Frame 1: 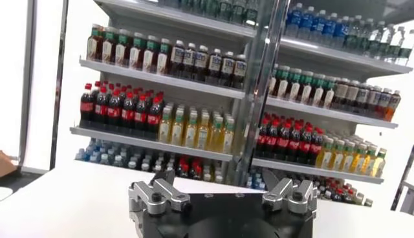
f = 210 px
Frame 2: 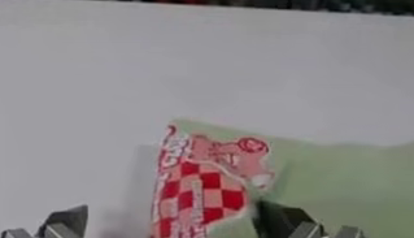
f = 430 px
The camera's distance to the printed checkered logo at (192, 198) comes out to 0.24 metres.
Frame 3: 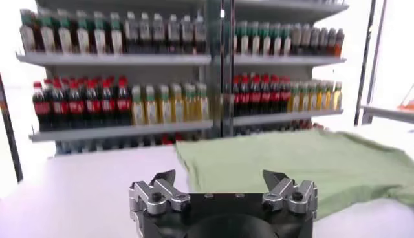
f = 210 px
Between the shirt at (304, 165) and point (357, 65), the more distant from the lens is point (357, 65).
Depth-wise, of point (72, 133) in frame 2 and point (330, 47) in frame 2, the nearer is point (72, 133) in frame 2.
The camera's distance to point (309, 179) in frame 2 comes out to 0.30 metres.
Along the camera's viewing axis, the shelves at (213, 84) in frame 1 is 1.21 metres out.
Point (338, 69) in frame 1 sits 1.56 metres from the camera.
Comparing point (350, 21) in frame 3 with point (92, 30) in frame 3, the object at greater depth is point (350, 21) in frame 3.
